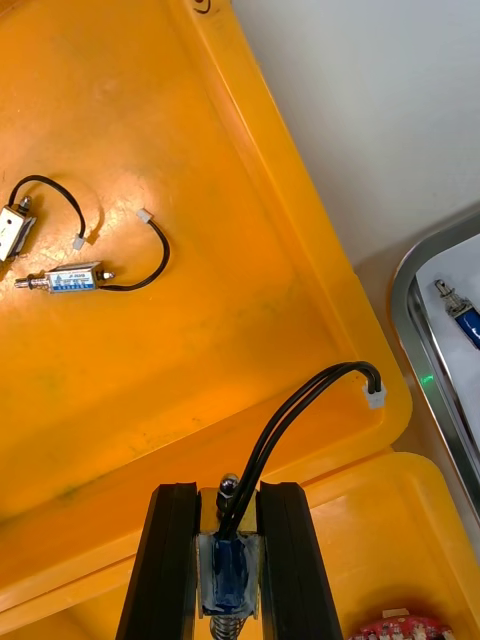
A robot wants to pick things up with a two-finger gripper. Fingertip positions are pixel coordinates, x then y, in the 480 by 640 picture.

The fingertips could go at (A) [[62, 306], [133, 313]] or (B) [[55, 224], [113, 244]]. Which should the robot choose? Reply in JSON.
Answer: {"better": "B", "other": "misses"}

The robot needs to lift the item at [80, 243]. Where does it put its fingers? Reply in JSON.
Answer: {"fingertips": [[49, 234], [118, 227]]}

